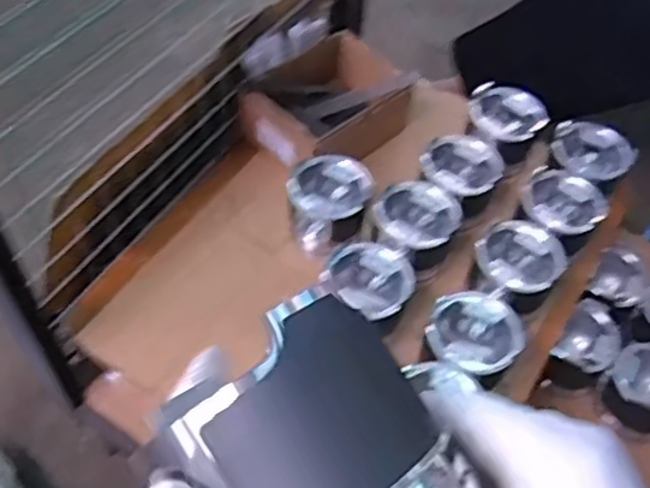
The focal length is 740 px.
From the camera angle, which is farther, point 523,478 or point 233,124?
point 233,124

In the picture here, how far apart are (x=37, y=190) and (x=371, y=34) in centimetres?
99.9

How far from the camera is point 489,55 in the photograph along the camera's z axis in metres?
1.295

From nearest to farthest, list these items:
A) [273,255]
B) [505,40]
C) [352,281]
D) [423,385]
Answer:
[423,385] → [352,281] → [273,255] → [505,40]

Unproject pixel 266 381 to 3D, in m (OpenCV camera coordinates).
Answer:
(-0.019, 0.045, 0.242)

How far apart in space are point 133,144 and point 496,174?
460 millimetres

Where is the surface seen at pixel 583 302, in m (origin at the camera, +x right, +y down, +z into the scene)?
(0.335, 0.076, 0.957)

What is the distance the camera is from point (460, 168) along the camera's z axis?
0.982 meters

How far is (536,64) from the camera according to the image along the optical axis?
1258 millimetres

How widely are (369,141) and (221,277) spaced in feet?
0.941

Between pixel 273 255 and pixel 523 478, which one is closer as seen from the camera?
pixel 523 478

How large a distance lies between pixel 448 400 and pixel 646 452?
2.466 feet

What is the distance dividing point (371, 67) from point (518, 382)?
1.563ft

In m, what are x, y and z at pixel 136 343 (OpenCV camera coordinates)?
(-0.228, 0.120, 0.893)

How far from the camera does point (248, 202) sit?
0.980 meters

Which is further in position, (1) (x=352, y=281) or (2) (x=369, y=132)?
(2) (x=369, y=132)

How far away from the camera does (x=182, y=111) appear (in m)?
0.921

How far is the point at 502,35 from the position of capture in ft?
4.130

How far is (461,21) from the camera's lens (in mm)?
1851

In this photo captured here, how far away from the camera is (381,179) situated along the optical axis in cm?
107.7

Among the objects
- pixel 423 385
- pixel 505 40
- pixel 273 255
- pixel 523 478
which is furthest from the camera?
pixel 505 40

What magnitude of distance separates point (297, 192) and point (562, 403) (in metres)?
0.444

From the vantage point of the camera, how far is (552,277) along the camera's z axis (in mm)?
860
